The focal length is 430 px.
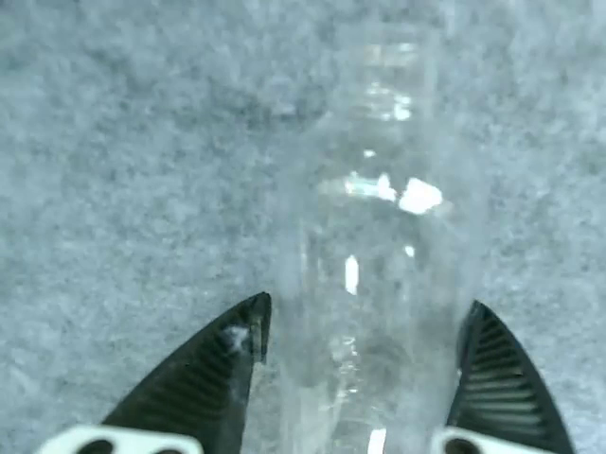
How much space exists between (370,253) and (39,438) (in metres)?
0.138

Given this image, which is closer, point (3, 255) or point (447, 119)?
point (447, 119)

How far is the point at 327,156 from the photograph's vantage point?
0.337ft

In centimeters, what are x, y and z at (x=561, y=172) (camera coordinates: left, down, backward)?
(-5.8, -1.3, -10.0)

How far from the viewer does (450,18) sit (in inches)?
3.50

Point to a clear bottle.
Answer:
[380,207]

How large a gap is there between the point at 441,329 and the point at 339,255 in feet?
0.114

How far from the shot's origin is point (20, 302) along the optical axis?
5.00 inches

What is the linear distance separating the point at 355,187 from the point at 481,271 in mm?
41

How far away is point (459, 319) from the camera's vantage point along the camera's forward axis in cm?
11.7

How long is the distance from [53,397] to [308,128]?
125mm

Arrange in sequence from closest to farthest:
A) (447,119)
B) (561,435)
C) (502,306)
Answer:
(561,435) < (447,119) < (502,306)

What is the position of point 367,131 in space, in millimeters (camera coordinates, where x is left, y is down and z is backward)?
(-13, -22, -100)

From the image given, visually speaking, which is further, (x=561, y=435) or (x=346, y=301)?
(x=346, y=301)

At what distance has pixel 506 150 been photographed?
0.099 meters

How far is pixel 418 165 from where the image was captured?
4.01 inches

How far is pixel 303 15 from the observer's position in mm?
90

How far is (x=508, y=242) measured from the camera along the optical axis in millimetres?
109
